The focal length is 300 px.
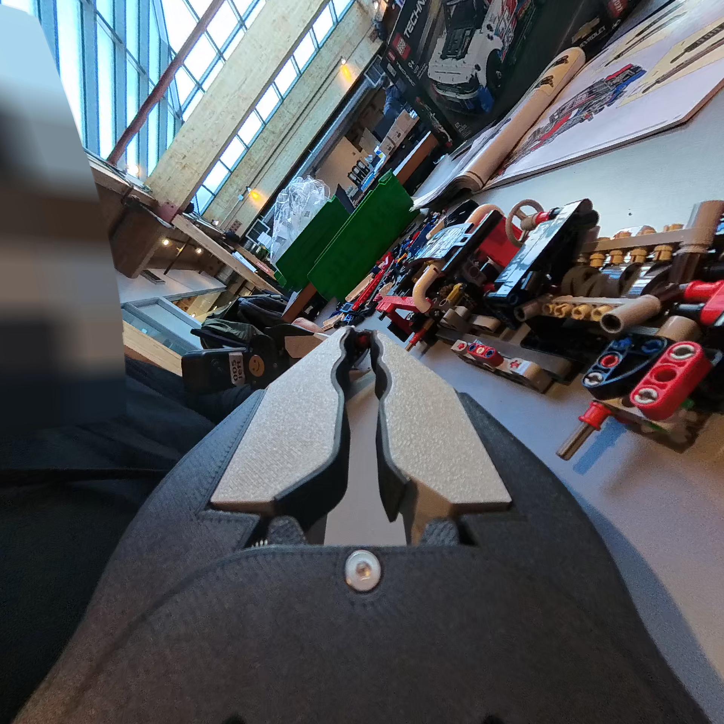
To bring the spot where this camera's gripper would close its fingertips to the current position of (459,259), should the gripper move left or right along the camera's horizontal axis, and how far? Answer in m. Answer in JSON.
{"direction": "right", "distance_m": 0.051}

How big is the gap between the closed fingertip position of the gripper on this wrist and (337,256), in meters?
0.566

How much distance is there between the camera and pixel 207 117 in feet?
14.597

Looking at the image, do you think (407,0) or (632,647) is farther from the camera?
(407,0)

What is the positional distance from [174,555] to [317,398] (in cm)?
4.9

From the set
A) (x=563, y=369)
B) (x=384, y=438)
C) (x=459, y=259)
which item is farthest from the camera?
(x=459, y=259)

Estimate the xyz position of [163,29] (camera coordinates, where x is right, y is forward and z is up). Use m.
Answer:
(-3.006, 4.598, 5.026)

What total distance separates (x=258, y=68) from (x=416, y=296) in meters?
6.132

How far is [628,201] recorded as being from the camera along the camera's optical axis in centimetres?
18.2

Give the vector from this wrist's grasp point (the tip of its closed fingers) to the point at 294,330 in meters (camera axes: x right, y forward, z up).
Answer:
(-0.074, 0.182, 0.021)

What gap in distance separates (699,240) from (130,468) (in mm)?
397

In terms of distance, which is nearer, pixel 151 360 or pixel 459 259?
pixel 459 259

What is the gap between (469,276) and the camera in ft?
0.636

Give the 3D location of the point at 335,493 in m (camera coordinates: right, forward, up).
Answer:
(-0.007, 0.073, -0.032)

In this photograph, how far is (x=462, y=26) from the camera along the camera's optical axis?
0.517m

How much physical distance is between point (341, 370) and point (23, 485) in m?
0.286

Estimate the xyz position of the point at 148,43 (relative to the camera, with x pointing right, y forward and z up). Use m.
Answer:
(-3.190, 4.543, 4.758)

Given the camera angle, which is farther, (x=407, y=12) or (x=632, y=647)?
(x=407, y=12)

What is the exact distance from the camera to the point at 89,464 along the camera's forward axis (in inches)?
10.82

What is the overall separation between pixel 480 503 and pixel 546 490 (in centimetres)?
1.6

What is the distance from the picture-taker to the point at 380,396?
10.8 cm

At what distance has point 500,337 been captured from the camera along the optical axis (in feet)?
0.649

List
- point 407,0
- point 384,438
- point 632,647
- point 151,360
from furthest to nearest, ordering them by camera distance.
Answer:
1. point 151,360
2. point 407,0
3. point 384,438
4. point 632,647

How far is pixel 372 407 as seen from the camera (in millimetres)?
281

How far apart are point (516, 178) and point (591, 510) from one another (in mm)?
355

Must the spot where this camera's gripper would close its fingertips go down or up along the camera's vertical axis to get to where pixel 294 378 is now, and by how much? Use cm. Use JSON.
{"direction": "down", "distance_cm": 1.9}

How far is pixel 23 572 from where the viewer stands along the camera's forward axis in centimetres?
19.5
